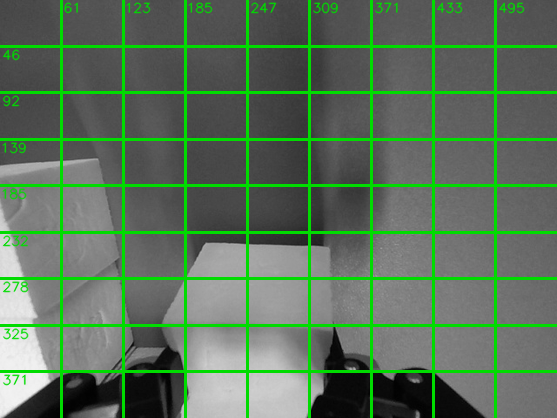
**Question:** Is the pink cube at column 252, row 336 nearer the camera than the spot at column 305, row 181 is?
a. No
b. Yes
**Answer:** b

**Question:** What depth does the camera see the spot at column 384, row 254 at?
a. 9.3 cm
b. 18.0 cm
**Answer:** b

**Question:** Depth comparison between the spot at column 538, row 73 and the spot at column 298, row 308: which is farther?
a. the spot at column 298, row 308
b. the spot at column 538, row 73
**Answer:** b

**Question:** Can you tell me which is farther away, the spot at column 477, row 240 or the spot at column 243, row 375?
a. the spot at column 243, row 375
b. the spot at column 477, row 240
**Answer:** b

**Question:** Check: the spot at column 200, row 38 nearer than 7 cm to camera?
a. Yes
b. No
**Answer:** b

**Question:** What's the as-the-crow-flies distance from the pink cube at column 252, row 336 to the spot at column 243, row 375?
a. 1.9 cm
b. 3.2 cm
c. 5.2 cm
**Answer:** a

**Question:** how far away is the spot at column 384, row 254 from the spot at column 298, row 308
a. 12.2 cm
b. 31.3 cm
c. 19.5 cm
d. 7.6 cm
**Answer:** d

